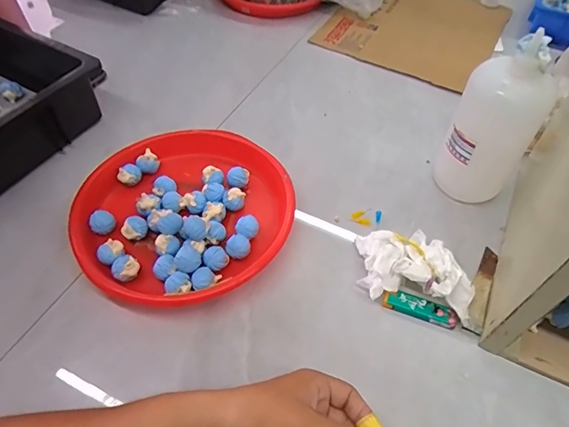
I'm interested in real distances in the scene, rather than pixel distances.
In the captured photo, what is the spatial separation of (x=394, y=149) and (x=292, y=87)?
0.20 m

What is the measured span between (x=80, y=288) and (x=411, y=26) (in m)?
0.75

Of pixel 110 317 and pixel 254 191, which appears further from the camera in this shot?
pixel 254 191

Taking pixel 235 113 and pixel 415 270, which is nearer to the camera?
pixel 415 270

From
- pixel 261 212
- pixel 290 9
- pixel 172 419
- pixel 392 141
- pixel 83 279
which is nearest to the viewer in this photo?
pixel 172 419

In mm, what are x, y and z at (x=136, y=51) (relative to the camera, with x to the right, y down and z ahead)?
(-265, -290, 772)

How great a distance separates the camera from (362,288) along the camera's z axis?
1.524 feet

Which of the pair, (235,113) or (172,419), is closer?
(172,419)

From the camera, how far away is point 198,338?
0.44 m

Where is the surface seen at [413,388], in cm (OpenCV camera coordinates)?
(12.8, 17.3, 41.1)

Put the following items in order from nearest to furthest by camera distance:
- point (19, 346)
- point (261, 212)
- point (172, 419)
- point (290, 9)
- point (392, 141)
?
1. point (172, 419)
2. point (19, 346)
3. point (261, 212)
4. point (392, 141)
5. point (290, 9)

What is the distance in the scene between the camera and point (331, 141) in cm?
61.9

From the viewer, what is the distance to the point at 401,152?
0.60 meters

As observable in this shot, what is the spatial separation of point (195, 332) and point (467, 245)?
33.5 cm

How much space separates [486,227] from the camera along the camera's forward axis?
1.712ft

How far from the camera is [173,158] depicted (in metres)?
0.56

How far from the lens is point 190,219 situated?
0.48 meters

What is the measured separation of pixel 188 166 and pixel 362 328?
30.2cm

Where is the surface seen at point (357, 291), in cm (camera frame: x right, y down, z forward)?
(8.1, 8.6, 46.3)

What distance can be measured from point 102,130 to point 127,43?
0.783 feet

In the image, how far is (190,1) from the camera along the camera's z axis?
2.742 ft

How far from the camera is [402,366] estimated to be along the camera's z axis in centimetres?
42.3

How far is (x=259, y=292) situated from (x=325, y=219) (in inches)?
5.10
